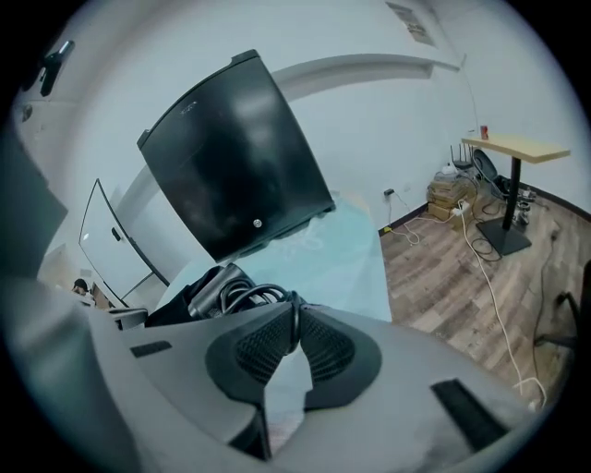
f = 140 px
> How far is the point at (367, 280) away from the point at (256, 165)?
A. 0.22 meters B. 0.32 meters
B. 0.32 meters
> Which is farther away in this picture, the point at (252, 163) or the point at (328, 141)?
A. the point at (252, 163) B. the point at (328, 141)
B. the point at (328, 141)
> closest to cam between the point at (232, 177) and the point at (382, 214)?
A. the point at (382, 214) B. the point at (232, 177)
B. the point at (232, 177)
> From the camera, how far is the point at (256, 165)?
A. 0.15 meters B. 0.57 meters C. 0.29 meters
C. 0.29 meters
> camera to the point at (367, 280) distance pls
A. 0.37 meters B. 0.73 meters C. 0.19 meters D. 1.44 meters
C. 0.19 meters
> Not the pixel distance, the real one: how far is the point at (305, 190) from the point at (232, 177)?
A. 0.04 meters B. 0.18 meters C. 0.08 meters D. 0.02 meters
B. 0.18 meters
